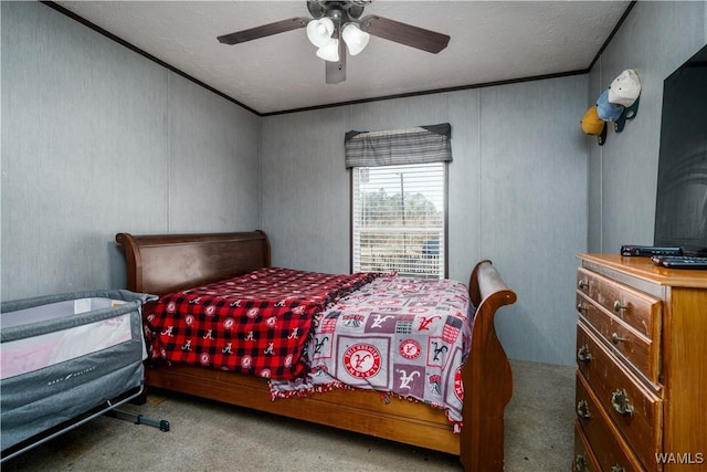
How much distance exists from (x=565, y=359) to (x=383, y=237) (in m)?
2.02

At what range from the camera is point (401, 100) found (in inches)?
137

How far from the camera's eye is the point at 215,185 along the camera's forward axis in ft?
11.2

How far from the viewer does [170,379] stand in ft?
7.48

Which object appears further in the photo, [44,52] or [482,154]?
[482,154]

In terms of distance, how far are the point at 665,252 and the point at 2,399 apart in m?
2.53

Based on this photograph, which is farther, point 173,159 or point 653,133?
point 173,159

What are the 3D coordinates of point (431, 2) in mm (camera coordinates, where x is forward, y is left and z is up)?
(2066, -483, 1444)

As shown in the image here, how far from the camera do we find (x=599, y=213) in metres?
2.66

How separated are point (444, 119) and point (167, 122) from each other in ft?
8.42

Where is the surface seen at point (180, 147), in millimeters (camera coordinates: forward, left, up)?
(2998, 1554, 795)

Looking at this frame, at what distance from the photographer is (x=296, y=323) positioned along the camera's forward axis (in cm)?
194

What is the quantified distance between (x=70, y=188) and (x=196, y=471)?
1.90m

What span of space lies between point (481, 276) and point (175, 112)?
2.88 m

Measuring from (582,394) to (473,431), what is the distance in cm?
49

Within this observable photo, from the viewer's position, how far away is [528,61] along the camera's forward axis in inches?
110

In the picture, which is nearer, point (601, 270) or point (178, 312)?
point (601, 270)

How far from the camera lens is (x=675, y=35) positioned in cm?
161

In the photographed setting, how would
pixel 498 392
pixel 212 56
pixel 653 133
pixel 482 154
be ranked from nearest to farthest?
pixel 498 392
pixel 653 133
pixel 212 56
pixel 482 154

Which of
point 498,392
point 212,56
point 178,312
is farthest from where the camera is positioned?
point 212,56

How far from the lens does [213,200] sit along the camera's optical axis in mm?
3385

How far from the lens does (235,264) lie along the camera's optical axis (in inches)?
133

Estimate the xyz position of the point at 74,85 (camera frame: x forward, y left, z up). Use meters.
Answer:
(2.21, 1.85, 1.00)
